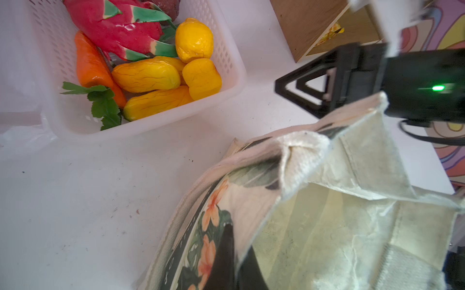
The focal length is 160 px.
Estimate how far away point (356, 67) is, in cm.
14.1
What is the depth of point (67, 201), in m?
0.263
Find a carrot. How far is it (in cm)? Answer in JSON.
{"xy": [92, 70], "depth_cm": 24.0}
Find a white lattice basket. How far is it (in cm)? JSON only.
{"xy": [46, 27], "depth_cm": 23.0}
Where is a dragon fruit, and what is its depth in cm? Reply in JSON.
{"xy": [120, 24], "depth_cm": 24.4}
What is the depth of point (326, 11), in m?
0.322
